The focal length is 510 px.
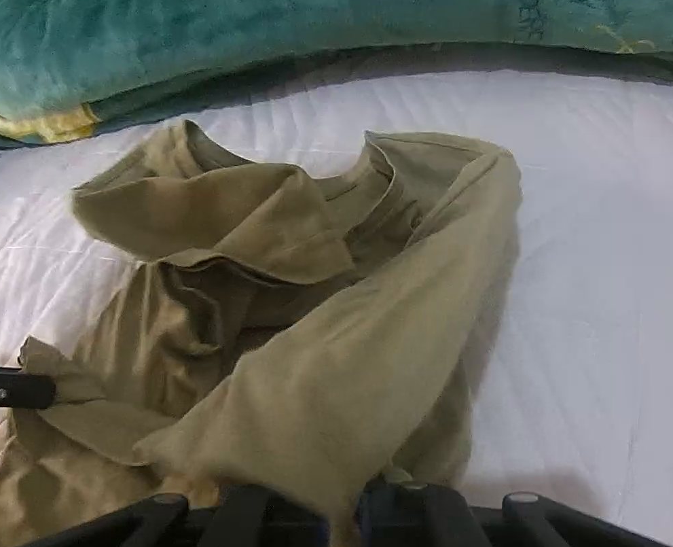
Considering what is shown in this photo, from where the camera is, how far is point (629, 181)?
0.287m

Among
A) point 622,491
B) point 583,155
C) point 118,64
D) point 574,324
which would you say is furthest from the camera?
point 118,64

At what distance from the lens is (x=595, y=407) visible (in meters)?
0.200

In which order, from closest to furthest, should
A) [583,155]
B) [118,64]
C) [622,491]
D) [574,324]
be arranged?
1. [622,491]
2. [574,324]
3. [583,155]
4. [118,64]

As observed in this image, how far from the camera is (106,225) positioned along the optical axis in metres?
0.213

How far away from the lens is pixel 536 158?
1.030ft

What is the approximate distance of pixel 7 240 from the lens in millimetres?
404

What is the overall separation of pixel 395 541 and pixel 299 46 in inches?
15.34

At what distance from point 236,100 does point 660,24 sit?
37.7 centimetres

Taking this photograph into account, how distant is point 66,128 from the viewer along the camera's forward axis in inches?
18.64

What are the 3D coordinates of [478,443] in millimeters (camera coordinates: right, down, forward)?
(61, 72, 202)

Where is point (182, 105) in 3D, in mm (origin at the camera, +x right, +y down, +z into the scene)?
(-149, -167, 458)

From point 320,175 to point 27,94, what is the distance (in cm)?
34.6

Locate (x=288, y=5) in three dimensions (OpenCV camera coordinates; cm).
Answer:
(-3.9, -21.6, 36.2)

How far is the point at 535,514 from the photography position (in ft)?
0.249

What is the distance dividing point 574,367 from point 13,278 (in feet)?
1.351

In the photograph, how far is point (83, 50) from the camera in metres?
0.399

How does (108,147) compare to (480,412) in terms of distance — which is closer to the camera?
(480,412)

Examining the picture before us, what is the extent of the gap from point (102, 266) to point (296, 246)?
0.203m

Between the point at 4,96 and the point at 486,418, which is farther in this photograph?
the point at 4,96

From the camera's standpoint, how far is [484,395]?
8.53 inches

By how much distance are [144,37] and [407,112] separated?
23.8cm
